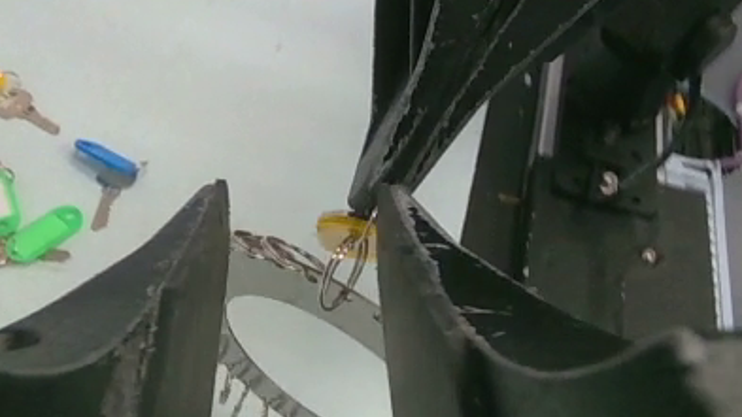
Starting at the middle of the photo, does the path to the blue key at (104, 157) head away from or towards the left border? Towards.
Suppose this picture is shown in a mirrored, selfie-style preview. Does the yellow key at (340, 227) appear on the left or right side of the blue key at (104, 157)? Left.
